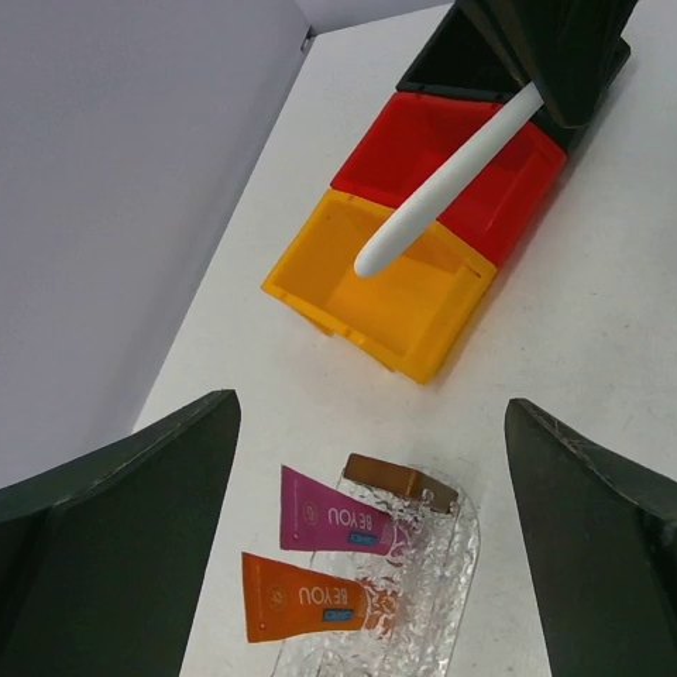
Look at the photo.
Is the tool tip left of the pink toothpaste near 320,518? True or false? false
Exercise: find the lateral displacement from the fingertips to the orange toothpaste tube near 292,600. A rough figure will do. left by 5 cm
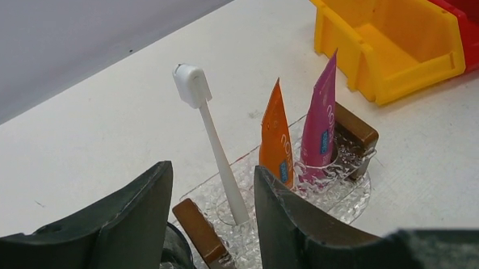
Is the tool tip left of the pink toothpaste near 317,143? True or false? true
Exercise: find the lateral displacement from the fingertips to the orange toothpaste near 276,146. A rough figure will do. right by 4 cm
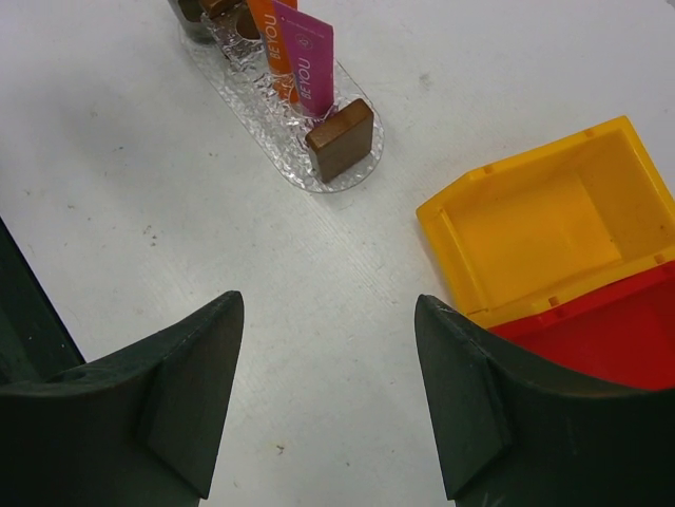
Is the tool tip left of the pink toothpaste near 308,36? True or false? false
